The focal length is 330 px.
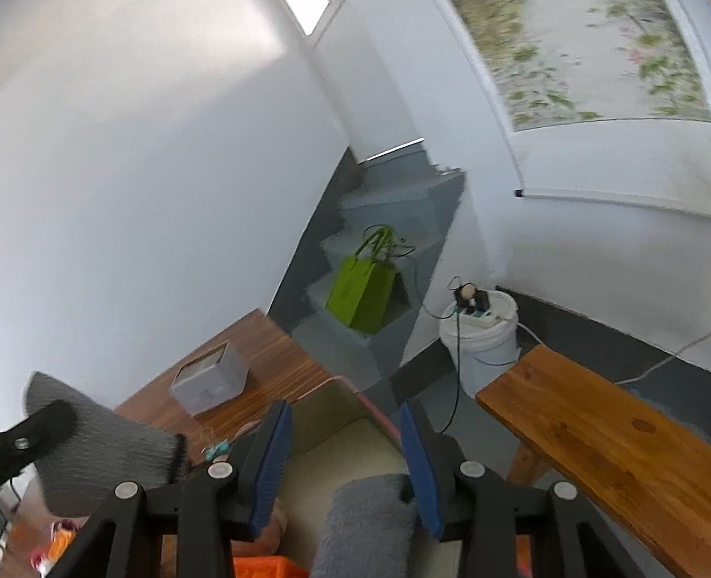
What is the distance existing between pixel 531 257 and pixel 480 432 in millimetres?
666

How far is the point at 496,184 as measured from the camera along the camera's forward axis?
3.480 ft

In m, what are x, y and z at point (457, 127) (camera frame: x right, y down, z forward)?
(0.378, -0.609, 1.064)

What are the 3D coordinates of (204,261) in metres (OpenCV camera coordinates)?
(-0.868, -0.172, 1.735)

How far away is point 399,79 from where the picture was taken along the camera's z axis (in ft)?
3.818

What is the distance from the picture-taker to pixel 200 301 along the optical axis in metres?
1.763

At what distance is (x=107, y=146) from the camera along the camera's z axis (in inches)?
52.98

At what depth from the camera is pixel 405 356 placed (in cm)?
127.4

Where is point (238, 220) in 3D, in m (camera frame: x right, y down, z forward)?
(-0.668, -0.407, 1.772)

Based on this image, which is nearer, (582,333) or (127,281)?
(582,333)

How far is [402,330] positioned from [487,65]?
3.292 feet

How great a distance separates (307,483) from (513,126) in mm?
1053

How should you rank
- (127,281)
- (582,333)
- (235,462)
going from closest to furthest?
(235,462) < (582,333) < (127,281)

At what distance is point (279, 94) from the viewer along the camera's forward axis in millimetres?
1695

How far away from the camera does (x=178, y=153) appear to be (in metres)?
1.548

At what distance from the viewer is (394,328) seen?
122.1cm

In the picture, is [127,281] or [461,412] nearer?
[461,412]

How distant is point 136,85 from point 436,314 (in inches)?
82.64

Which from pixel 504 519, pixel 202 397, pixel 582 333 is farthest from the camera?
pixel 582 333

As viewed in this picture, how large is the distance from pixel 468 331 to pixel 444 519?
41.00 inches

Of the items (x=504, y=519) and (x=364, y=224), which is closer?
(x=504, y=519)

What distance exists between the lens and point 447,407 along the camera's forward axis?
1.199 meters

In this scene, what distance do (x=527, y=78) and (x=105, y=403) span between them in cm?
266.3
